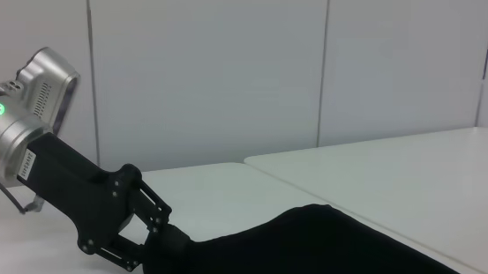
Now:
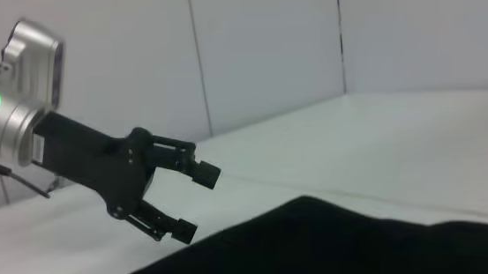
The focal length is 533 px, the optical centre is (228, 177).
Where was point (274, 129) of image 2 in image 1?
[386, 152]
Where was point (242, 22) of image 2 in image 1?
[378, 29]
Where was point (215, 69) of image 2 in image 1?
[337, 75]
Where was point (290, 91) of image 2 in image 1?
[414, 112]
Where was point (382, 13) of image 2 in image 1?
out of view
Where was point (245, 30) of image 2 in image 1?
[380, 38]
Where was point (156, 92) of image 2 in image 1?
[268, 89]
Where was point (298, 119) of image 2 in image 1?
[416, 146]
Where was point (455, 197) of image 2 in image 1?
out of view
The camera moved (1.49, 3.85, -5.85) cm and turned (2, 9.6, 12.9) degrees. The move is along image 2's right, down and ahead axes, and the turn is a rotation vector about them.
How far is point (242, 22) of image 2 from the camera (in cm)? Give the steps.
Same point in image 1: (378, 29)
Lens distortion: small
Corrected for the turn = (378, 29) rotated by (-2, -9.6, -12.9) degrees = (252, 34)
Parallax in y = 34 − 22 = 12 px
Pixels from centre = 34 − 177 = -143 px
Depth = (focal length × move down − pixels from centre × move ahead) / parallax = (533 × 3.85 − (-143) × (-5.85)) / 12 = (2052.05 − 836.55) / 12 = 1215.5 / 12 = 101.3 cm
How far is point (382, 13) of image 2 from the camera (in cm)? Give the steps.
Same point in image 1: out of view, so can't triangulate
Depth by eye ≈ 112.0 cm
